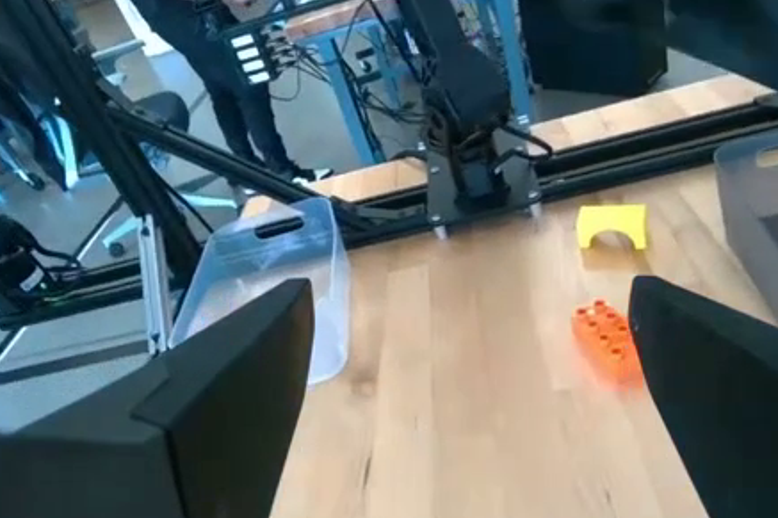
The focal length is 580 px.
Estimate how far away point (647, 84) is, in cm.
251.9
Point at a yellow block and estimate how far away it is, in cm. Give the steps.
Pixel: (600, 218)
Endpoints: (577, 227), (645, 227)
Size in the image = 645 - 577 = 68 px
Physical size ~ 6.2 cm
Distance from the camera = focal length * physical size / size in the image = 580 * 6.2 / 68 = 52.9 cm
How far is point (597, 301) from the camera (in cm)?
46.7
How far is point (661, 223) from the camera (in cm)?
55.9
